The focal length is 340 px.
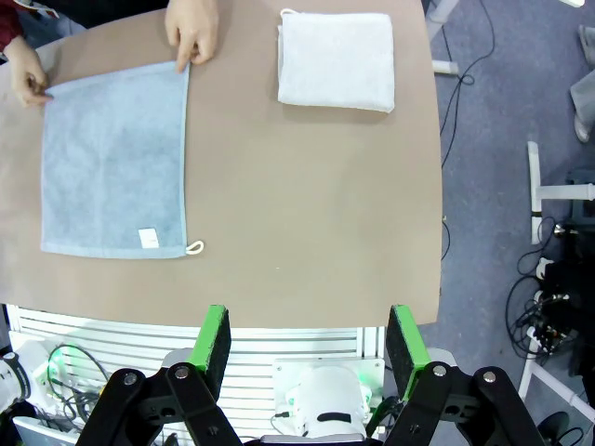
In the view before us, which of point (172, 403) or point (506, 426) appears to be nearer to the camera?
point (506, 426)

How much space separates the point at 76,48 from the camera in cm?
52.4

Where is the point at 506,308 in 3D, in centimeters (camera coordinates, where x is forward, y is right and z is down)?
(142.0, 102.8, 39.2)

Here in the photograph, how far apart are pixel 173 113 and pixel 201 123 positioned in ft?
0.183

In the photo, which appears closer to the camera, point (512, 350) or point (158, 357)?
point (158, 357)

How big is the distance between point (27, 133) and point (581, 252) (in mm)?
2124

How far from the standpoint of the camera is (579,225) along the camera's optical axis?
1235mm

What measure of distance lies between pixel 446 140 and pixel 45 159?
1.476m

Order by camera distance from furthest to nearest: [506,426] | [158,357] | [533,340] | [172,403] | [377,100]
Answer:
[533,340]
[158,357]
[377,100]
[172,403]
[506,426]

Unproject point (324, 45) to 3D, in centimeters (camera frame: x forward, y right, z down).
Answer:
(49.5, 4.3, -30.3)

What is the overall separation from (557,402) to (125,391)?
2.409 metres

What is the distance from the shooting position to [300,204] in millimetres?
531

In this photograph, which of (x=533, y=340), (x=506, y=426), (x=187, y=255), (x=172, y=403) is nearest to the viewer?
(x=506, y=426)

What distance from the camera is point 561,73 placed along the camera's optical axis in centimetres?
131.1

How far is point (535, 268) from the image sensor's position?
139.7 cm

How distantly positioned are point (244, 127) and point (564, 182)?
1695 mm

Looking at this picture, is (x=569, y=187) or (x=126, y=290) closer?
(x=126, y=290)

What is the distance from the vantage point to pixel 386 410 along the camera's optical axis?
1.972 feet

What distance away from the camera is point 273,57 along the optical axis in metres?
0.517

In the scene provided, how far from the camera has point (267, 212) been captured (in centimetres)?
53.4

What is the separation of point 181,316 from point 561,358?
6.689 feet

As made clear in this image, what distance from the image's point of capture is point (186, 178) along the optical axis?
1.754 feet

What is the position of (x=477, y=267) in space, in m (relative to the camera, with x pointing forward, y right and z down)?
(1.415, 0.833, 0.174)
